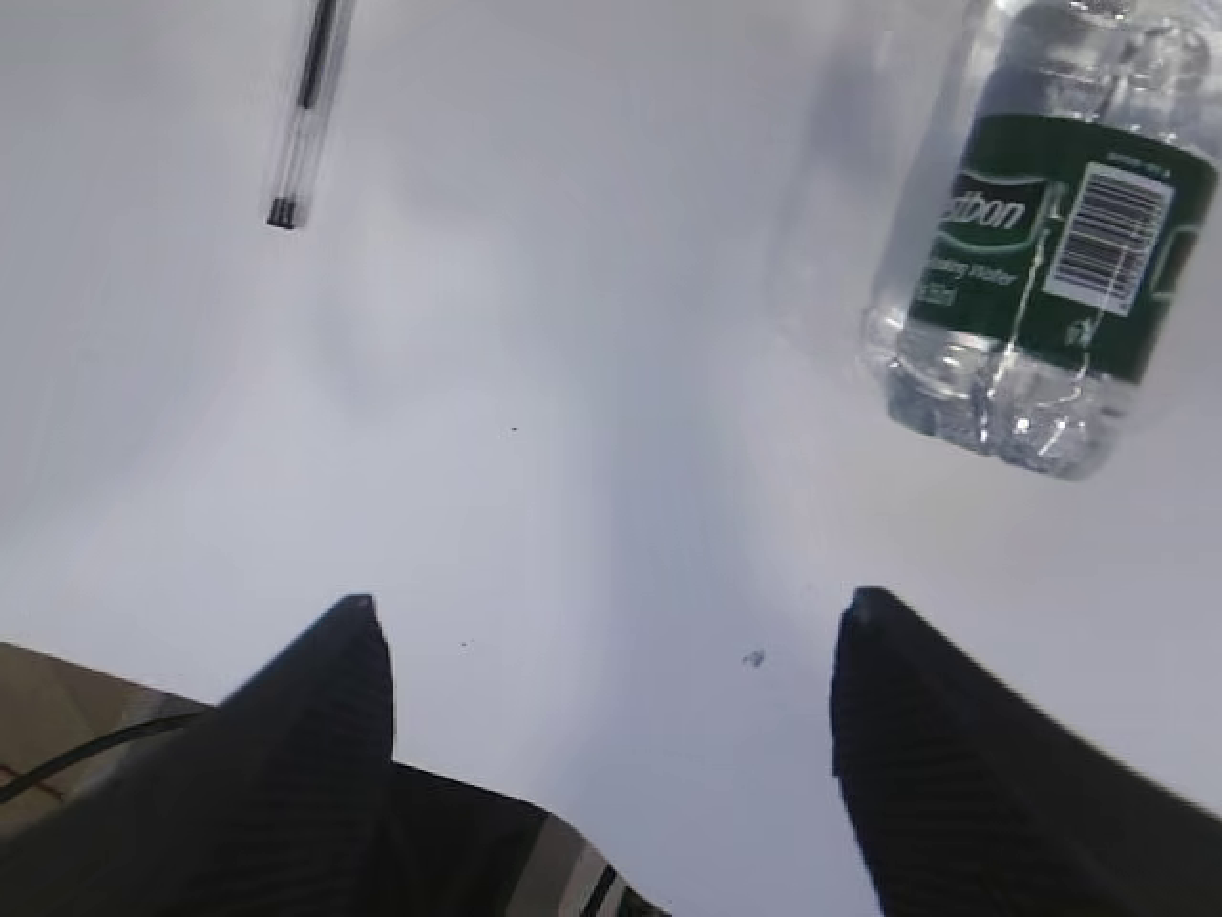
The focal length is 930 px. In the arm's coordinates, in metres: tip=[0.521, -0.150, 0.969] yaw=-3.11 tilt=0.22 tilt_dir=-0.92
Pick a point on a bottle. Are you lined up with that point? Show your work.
Bottle: pixel (1012, 358)
Spot straight below the gripper: (667, 365)
Error right in the image: about 0.085 m
Error up in the image: about 0.014 m
Image right, in the arm's axes = (cos(yaw), sin(yaw)) = (cos(-3.11), sin(-3.11)) = (-1.000, -0.032)
Image up, in the arm's axes = (-sin(yaw), cos(yaw)) = (0.032, -1.000)
Move = error right * image right + error up * image up = 0.085 * (-1.000, -0.032) + 0.014 * (0.032, -1.000) = (-0.085, -0.017) m
Goal = tip + move = (0.521, -0.150) + (-0.085, -0.017) = (0.436, -0.167) m
Distance to move = sqrt((-0.085)^2 + (-0.017)^2) = 0.087 m
Lined up (within 0.02 m)? 0.087 >= 0.02, so no
